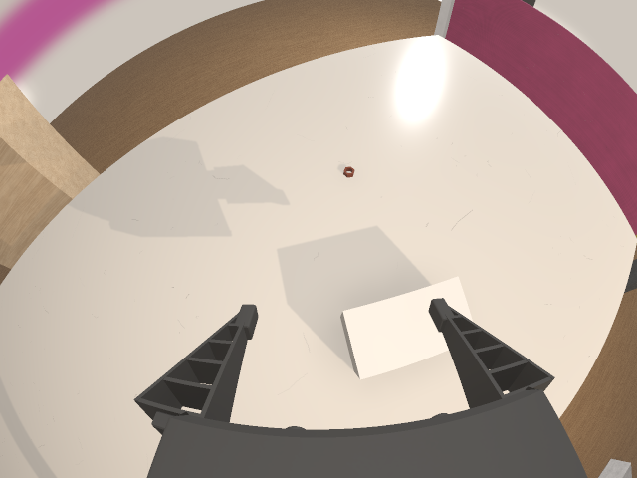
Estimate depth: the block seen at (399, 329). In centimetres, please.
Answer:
14.9 cm
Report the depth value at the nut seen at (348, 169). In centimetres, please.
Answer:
24.6 cm
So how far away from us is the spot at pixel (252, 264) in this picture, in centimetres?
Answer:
21.6 cm
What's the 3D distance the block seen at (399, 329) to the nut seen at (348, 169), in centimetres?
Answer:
16.0 cm
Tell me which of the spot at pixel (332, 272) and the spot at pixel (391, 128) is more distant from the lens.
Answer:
the spot at pixel (391, 128)
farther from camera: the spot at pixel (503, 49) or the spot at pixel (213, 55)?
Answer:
the spot at pixel (213, 55)
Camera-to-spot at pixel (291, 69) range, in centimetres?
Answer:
33.1 cm
